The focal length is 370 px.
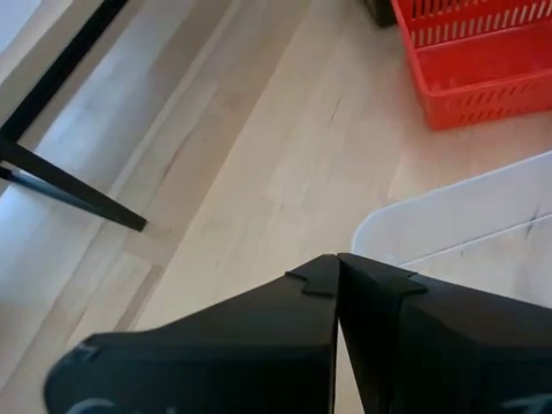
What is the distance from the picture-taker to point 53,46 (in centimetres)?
20.9

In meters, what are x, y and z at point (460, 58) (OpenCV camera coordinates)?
(0.154, -0.124, 0.302)

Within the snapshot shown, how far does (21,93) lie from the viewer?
0.659 ft

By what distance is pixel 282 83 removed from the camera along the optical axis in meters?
0.349

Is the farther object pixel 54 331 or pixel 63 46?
pixel 54 331

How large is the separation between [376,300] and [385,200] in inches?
8.30

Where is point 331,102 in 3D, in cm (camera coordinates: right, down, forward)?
(4.9, -9.1, 32.5)

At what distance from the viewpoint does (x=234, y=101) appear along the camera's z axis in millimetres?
351

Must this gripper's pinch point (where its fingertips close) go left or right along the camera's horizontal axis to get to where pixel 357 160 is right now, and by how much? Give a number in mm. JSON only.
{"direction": "right", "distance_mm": 48}

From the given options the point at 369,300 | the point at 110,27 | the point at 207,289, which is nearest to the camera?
the point at 369,300

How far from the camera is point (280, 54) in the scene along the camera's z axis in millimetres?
369

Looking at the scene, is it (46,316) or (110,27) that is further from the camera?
(110,27)

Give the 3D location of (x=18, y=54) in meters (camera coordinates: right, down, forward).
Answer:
(-0.132, -0.078, 0.199)

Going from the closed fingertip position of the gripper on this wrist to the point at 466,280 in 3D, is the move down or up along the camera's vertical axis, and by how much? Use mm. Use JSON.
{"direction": "down", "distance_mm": 27}

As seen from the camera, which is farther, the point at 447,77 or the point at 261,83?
the point at 261,83

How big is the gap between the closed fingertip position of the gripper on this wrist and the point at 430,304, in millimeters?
55

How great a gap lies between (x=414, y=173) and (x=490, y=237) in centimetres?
7.0

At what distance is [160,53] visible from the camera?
0.407 m

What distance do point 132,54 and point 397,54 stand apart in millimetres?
280

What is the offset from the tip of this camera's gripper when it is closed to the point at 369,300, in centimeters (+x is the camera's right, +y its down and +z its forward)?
(0.2, -0.2, -3.6)

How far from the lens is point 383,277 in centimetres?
7.5

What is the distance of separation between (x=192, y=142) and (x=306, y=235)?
5.58 inches

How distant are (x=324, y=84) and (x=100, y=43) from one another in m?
0.275

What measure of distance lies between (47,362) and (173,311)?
3.80 inches

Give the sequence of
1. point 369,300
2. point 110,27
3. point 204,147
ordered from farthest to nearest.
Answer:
1. point 110,27
2. point 204,147
3. point 369,300

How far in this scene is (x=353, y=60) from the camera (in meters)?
0.344

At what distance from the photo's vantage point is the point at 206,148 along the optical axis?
332mm
